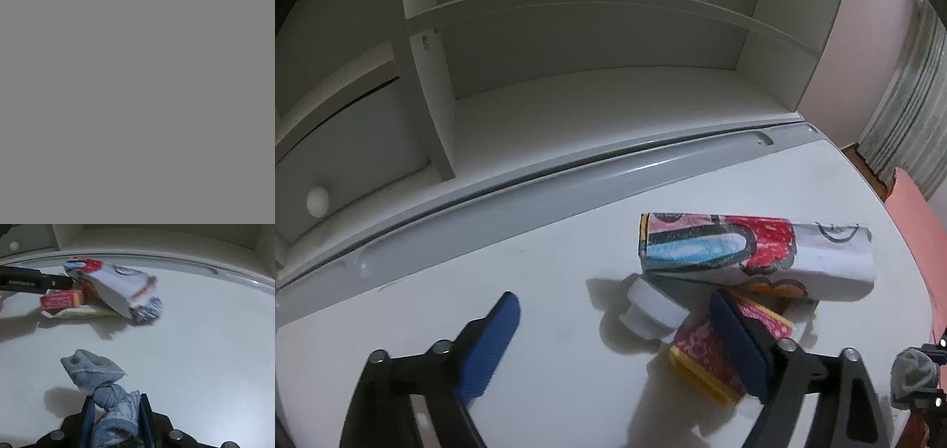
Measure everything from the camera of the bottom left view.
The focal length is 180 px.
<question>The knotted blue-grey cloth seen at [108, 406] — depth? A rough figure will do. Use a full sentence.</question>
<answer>The knotted blue-grey cloth seen at [108, 406] sits 10 centimeters from the camera.</answer>
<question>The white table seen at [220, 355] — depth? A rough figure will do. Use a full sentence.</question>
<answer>The white table seen at [220, 355] sits 19 centimeters from the camera.</answer>
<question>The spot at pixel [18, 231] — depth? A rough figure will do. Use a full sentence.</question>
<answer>The spot at pixel [18, 231] sits 32 centimeters from the camera.</answer>
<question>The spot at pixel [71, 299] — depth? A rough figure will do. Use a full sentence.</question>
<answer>The spot at pixel [71, 299] sits 20 centimeters from the camera.</answer>
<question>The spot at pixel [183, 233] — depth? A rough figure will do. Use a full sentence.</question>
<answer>The spot at pixel [183, 233] sits 41 centimeters from the camera.</answer>
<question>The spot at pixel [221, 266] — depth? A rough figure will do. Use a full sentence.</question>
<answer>The spot at pixel [221, 266] sits 30 centimeters from the camera.</answer>
